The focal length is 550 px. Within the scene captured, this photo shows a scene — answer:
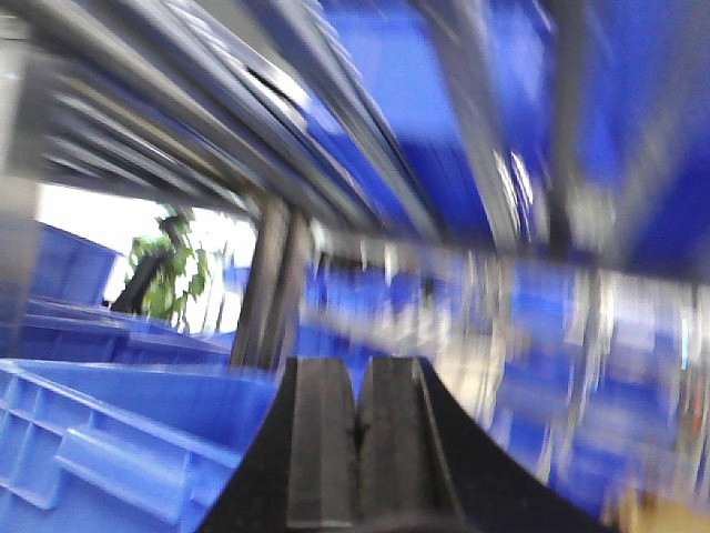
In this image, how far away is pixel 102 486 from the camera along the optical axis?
14.06 inches

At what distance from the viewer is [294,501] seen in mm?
75

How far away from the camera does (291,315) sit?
39.74 inches

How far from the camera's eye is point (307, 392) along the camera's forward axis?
10.1cm

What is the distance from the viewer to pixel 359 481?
8.3cm

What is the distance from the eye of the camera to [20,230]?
1.855 ft

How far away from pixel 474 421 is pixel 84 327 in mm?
823

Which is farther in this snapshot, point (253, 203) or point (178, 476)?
point (253, 203)

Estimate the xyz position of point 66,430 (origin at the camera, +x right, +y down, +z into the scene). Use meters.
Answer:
(-0.206, 0.132, 0.392)

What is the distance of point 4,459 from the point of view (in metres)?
0.421

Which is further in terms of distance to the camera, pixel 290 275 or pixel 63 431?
pixel 290 275

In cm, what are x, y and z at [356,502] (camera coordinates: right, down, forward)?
(0.0, 3.6, 7.8)

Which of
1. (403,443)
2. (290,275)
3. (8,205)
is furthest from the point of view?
(290,275)

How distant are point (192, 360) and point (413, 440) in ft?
3.255

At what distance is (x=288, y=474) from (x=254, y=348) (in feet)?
3.036

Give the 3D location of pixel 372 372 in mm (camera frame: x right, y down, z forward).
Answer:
(4, 25, 109)

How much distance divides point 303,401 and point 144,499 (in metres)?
0.301

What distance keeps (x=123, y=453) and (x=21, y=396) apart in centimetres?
13.3

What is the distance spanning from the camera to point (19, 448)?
41.9 cm

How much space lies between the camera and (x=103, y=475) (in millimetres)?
358

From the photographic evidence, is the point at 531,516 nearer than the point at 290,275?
Yes

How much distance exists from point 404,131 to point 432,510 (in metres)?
0.681

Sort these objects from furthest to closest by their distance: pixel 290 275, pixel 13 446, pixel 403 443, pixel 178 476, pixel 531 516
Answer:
pixel 290 275, pixel 13 446, pixel 178 476, pixel 403 443, pixel 531 516
